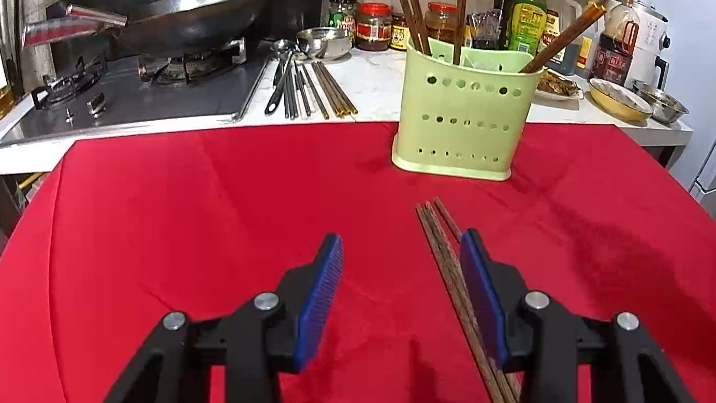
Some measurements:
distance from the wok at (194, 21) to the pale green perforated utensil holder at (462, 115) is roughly 420 millimetres
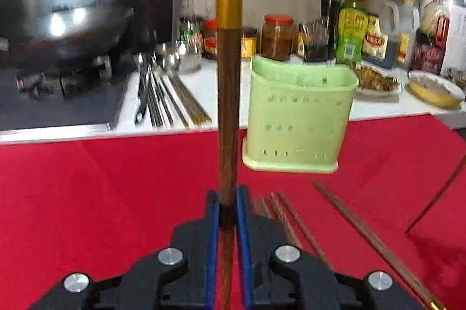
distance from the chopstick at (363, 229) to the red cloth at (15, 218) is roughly 424 millimetres
